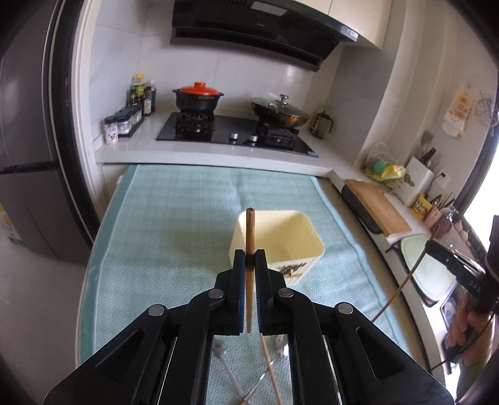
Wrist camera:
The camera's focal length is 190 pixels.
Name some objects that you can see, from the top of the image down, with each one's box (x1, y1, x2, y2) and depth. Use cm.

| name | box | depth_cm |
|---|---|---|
| black pot | [172, 89, 224, 113] | 74.9 |
| seasoning jar | [127, 106, 138, 127] | 68.0 |
| seasoning jar | [117, 111, 132, 136] | 63.8 |
| black gas stove | [157, 112, 318, 157] | 80.1 |
| seasoning jar | [104, 116, 118, 145] | 55.7 |
| wooden cutting board | [345, 179, 412, 237] | 57.8 |
| metal spoon | [238, 335, 288, 405] | 30.3 |
| metal spoon | [212, 339, 245, 397] | 28.1 |

